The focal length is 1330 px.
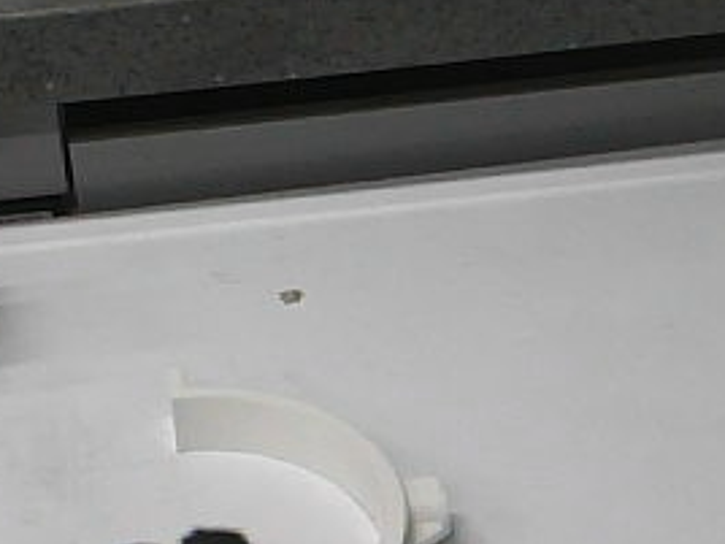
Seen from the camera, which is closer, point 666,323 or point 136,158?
point 666,323

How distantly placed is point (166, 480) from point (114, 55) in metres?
0.20

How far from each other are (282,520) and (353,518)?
0.02m

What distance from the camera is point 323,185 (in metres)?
0.59

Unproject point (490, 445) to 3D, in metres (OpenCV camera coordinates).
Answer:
(0.039, 0.054, 0.427)

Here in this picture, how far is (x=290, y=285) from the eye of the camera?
517mm

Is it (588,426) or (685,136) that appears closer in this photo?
(588,426)

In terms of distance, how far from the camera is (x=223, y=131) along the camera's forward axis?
570mm

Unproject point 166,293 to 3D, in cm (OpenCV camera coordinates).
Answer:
(-7.6, 0.8, 51.3)

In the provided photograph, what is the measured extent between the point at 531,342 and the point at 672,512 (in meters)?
0.09

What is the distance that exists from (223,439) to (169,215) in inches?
6.62

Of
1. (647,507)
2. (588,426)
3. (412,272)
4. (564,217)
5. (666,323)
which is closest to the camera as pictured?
(647,507)

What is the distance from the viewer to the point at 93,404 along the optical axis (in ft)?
1.48

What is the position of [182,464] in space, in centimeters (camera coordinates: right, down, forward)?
(-5.7, 6.1, 42.1)

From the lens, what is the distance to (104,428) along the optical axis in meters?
0.44

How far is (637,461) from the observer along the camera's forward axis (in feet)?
1.37

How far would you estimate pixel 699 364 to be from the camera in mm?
463

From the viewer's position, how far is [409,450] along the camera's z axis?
0.42m

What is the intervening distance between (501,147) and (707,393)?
182mm

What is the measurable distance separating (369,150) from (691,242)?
13.8 centimetres

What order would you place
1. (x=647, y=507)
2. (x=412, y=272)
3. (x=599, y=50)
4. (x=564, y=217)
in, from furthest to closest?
(x=599, y=50)
(x=564, y=217)
(x=412, y=272)
(x=647, y=507)

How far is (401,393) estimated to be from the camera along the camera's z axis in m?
0.45

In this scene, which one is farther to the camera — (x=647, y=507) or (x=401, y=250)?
(x=401, y=250)
